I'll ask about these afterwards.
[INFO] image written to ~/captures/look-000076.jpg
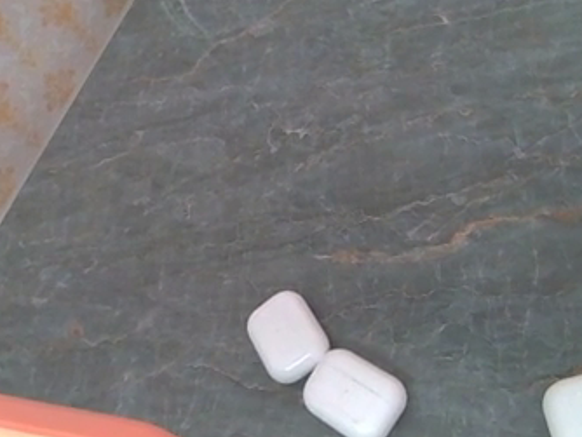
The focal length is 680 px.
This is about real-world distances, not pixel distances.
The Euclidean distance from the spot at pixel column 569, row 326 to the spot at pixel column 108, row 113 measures 47 centimetres.
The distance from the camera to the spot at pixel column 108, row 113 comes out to 68 centimetres.
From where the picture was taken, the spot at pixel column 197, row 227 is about 55 centimetres away.
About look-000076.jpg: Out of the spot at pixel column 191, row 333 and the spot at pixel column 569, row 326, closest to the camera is the spot at pixel column 569, row 326.
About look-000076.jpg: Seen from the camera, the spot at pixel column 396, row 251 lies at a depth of 46 centimetres.
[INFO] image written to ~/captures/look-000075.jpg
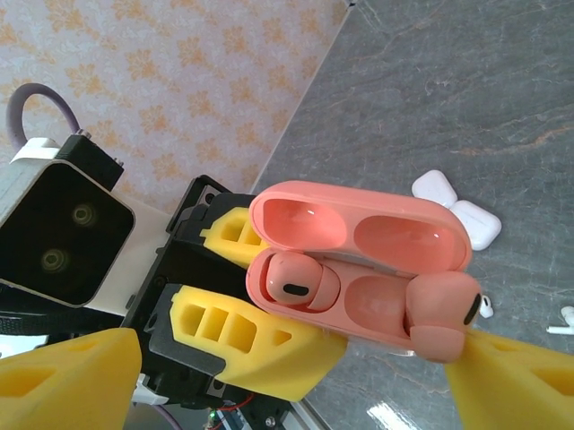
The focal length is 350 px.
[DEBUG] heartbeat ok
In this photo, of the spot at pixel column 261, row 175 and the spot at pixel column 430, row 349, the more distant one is the spot at pixel column 261, row 175.
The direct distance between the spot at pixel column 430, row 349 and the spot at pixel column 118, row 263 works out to 13 centimetres.
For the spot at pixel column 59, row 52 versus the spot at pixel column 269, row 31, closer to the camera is the spot at pixel column 59, row 52.
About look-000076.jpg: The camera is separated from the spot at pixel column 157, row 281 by 54 centimetres.
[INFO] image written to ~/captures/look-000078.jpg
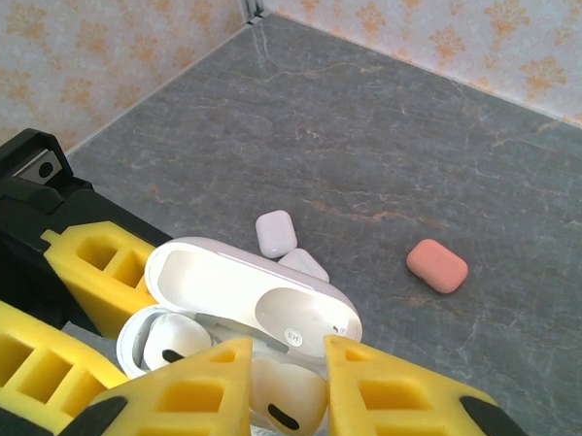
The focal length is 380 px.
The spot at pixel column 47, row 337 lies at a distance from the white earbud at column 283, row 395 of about 6 centimetres.
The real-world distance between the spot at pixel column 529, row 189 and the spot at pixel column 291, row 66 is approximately 42 centimetres.
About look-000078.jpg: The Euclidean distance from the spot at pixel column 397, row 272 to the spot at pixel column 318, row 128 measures 25 centimetres.
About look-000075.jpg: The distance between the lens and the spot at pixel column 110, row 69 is 59 centimetres.
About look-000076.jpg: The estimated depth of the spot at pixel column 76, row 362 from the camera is 53 centimetres.
